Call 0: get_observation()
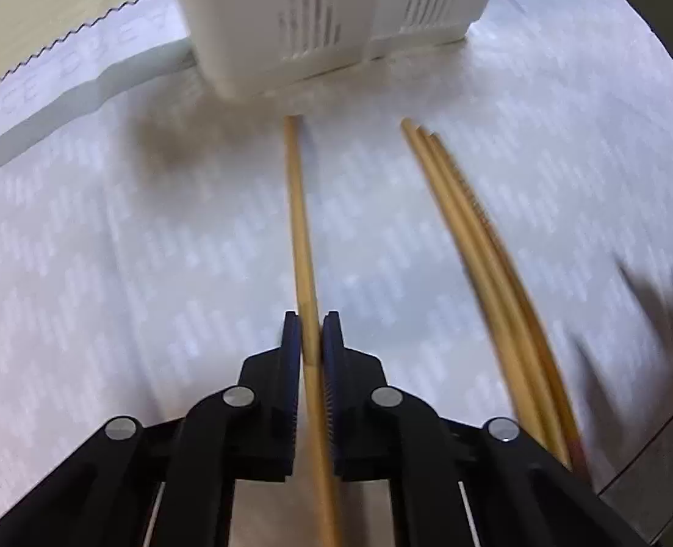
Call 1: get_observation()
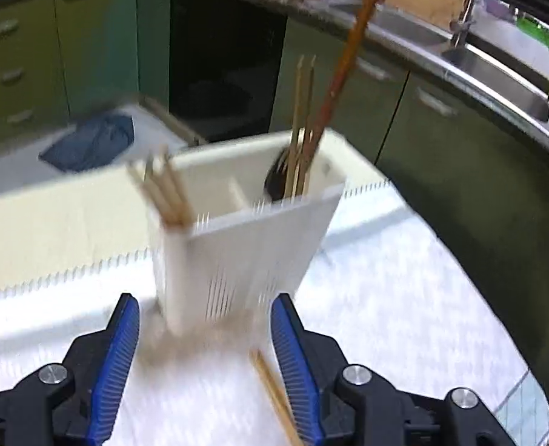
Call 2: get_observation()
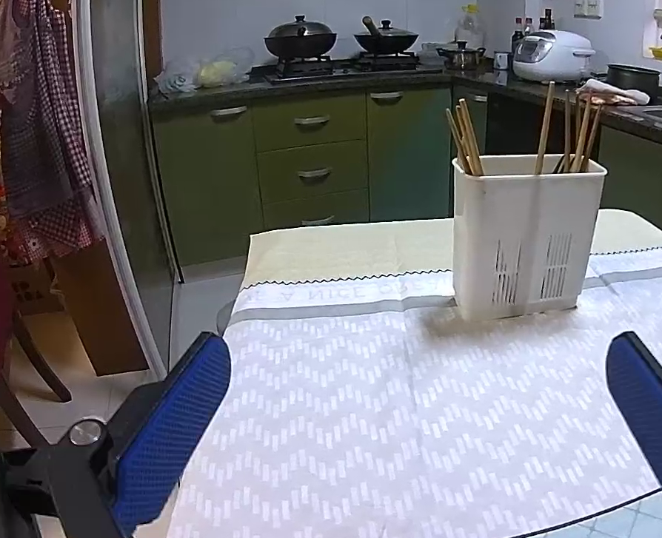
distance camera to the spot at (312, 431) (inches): 13.9
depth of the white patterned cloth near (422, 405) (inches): 14.4
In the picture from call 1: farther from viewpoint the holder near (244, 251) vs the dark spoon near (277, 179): dark spoon
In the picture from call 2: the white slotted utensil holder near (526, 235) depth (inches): 15.7
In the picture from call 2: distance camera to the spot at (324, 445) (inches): 13.4
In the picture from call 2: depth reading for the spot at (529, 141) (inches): 55.9
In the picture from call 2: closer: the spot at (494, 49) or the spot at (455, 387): spot at (455, 387)
